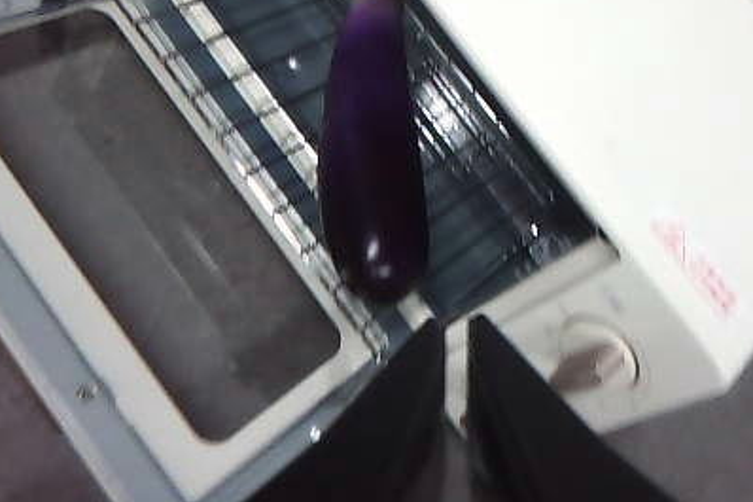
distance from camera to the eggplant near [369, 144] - 0.402 meters
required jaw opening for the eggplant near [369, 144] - 0.047 meters
